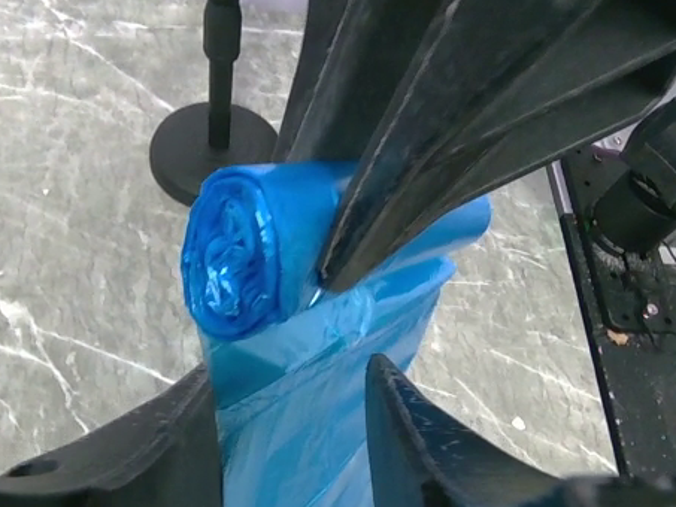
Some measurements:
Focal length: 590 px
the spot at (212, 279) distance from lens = 102mm.
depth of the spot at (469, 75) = 85mm.
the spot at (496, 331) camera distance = 457mm.
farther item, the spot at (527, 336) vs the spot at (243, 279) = The spot at (527, 336).
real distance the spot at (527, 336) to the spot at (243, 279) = 401mm.
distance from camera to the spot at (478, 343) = 447mm.
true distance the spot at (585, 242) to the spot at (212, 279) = 482mm.
